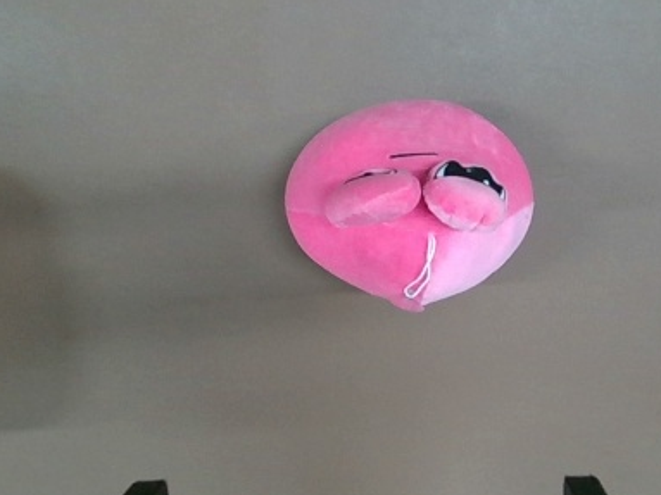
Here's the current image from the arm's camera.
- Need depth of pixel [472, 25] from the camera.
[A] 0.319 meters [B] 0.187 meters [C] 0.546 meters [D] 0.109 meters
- [C] 0.546 meters
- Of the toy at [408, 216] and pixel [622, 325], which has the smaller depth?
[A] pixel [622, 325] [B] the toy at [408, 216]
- [B] the toy at [408, 216]
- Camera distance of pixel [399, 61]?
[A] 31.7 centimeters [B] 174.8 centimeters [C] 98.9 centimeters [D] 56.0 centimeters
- [D] 56.0 centimeters
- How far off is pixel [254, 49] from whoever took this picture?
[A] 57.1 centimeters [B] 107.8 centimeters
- [A] 57.1 centimeters
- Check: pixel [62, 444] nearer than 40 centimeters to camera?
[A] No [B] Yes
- [A] No
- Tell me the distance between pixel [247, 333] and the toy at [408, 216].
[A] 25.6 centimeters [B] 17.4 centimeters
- [A] 25.6 centimeters
